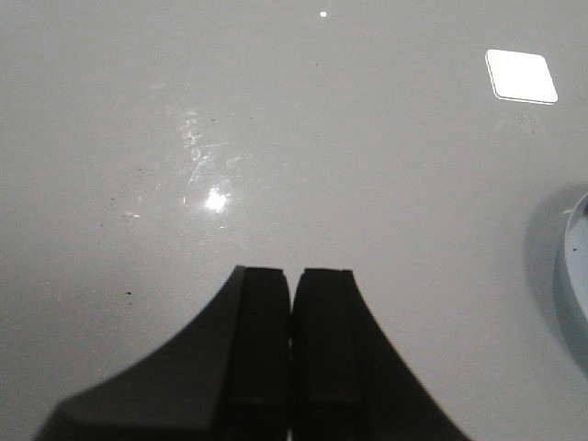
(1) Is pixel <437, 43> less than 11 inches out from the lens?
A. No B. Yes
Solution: A
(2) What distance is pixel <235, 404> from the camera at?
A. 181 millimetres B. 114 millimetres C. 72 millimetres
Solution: C
